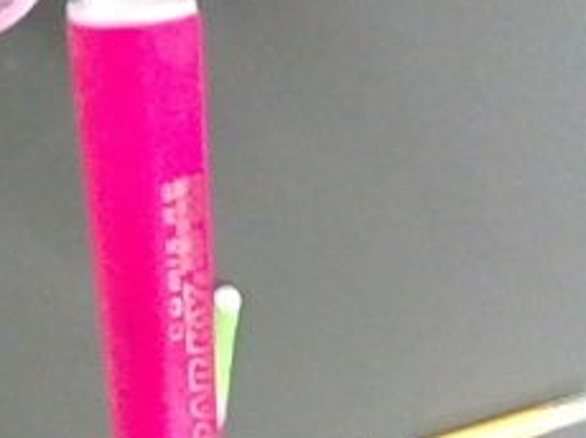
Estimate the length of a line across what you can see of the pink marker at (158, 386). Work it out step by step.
Actual size ≈ 1.3 cm
Edge pixels: (110, 389), (214, 383)
Size in pixels = √((214 - 110)² + (389 - 383)²) = 104 px
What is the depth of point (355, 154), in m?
0.51
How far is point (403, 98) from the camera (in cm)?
48.2
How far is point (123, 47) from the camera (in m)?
0.10
